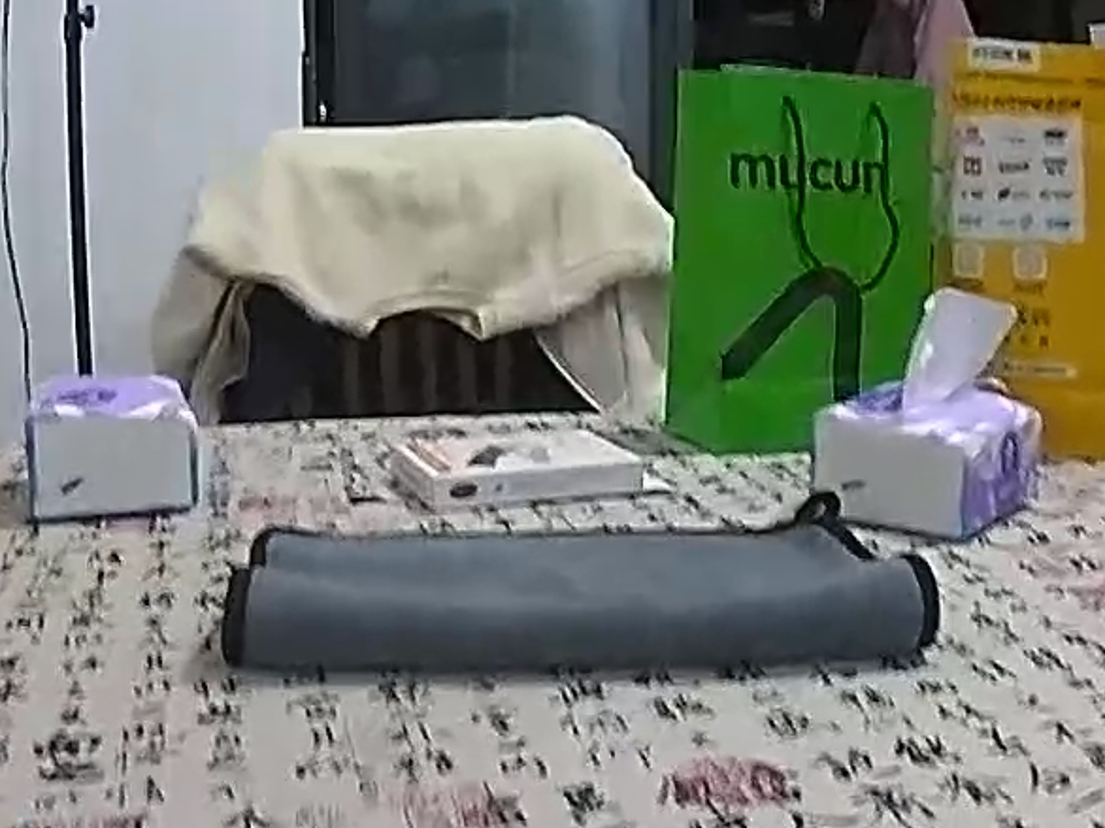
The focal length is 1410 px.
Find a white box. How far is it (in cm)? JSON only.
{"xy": [466, 464], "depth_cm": 82.1}
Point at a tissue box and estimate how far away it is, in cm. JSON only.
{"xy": [947, 464], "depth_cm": 72.5}
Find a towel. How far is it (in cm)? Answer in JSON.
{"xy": [498, 227], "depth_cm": 172.7}
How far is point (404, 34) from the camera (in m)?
2.304
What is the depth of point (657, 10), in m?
2.316
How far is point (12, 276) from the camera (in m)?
1.971
